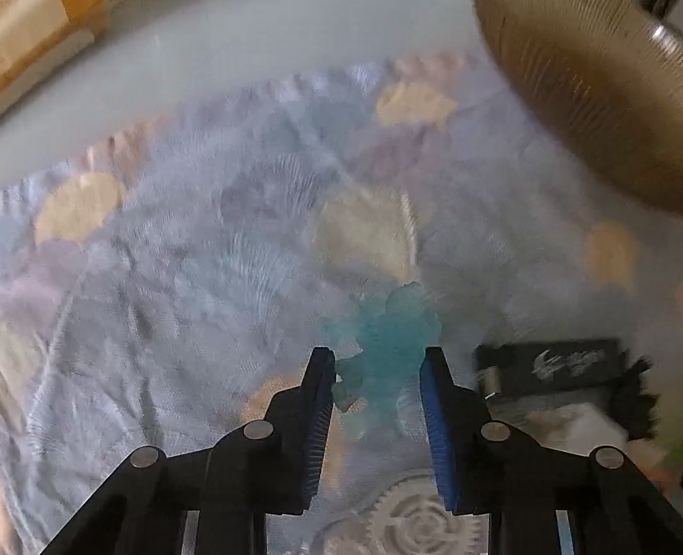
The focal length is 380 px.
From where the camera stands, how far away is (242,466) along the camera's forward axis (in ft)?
0.22

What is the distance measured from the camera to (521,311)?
16.4 cm

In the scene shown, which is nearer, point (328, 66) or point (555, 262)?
point (555, 262)

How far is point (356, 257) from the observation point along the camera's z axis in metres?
0.16

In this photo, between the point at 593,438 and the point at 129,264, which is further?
the point at 129,264

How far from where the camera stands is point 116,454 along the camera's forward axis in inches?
4.70

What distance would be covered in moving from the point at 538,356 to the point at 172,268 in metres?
0.16

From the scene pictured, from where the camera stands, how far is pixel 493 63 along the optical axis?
22.8cm

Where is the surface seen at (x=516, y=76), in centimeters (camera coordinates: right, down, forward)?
(8.9, -10.4, 16.3)

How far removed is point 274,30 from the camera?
21.6cm

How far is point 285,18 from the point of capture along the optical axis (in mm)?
223

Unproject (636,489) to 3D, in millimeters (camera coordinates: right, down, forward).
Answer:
(55, 42, 49)

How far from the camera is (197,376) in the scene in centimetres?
13.7

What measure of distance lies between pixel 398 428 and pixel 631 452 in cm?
13.3

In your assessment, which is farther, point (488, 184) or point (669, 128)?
point (669, 128)

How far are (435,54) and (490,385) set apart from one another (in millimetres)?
211

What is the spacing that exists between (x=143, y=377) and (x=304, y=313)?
71 mm

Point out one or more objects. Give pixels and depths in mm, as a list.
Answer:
- tabletop (266, 8): 227 mm
